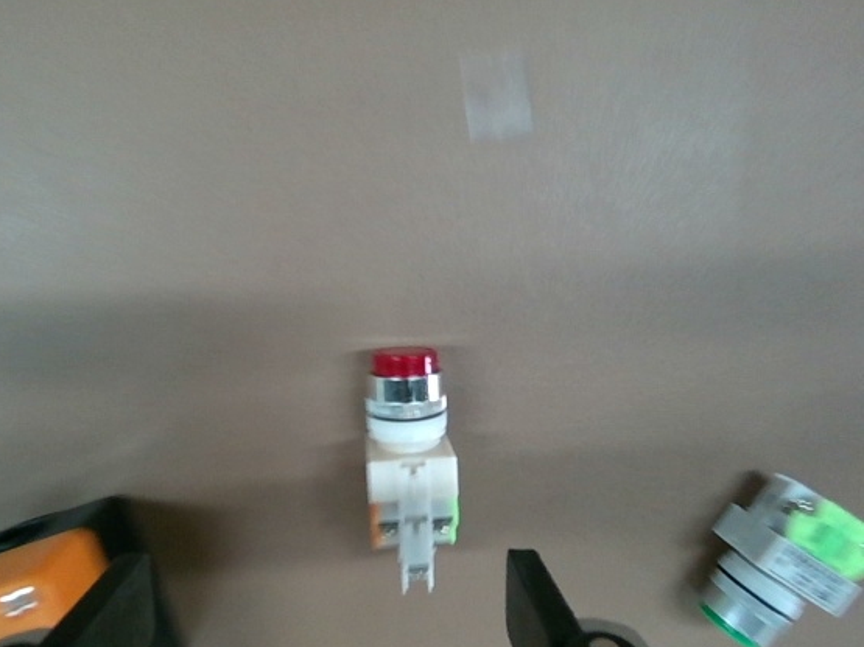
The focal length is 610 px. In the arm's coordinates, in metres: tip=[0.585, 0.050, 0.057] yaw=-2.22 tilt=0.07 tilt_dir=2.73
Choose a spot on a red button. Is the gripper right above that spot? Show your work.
Red button: at (394, 361)
Where the gripper would land: (341, 468)
Offset right in the image ≈ 0.020 m
Offset up in the image ≈ 0.047 m
Image right, in the arm's axes = (cos(yaw), sin(yaw)) = (cos(-2.22), sin(-2.22)) = (-0.605, -0.797)
Image up, in the arm's axes = (-sin(yaw), cos(yaw)) = (0.797, -0.605)
Move = offset right * image right + offset up * image up = 0.020 * (-0.605, -0.797) + 0.047 * (0.797, -0.605) = (0.025, -0.044) m
New position = tip + move = (0.585, 0.050) + (0.025, -0.044) = (0.610, 0.006) m
Distance to move = sqrt(0.025^2 + (-0.044)^2) = 0.051 m
Lined up (within 0.02 m)? 0.051 >= 0.02, so no
